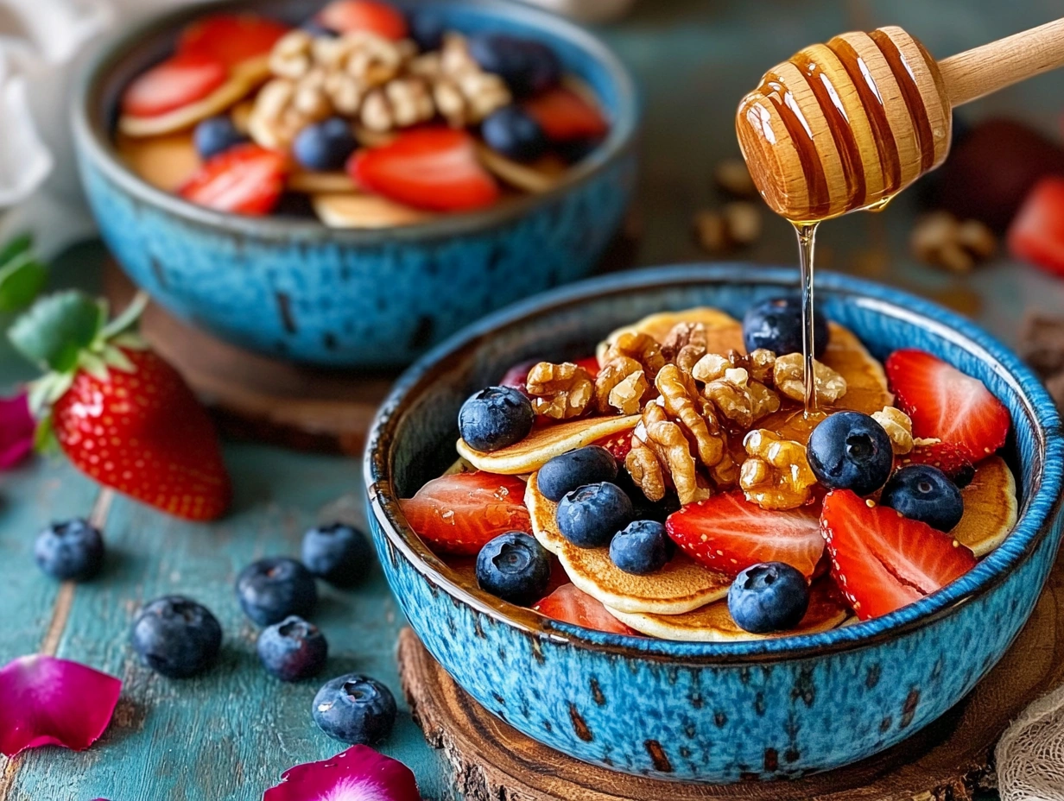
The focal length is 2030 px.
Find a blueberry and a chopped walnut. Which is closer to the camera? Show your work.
Blueberry: at (516, 62), depth ≈ 52.3 cm
Chopped walnut: at (692, 413), depth ≈ 37.9 cm
Depths: 37.9 < 52.3
Closer: chopped walnut
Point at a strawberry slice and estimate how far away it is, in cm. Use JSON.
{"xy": [746, 534], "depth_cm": 36.6}
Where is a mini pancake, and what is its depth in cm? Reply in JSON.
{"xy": [728, 627], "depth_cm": 36.0}
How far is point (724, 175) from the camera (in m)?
0.578
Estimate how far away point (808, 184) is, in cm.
36.0
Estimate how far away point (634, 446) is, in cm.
38.0
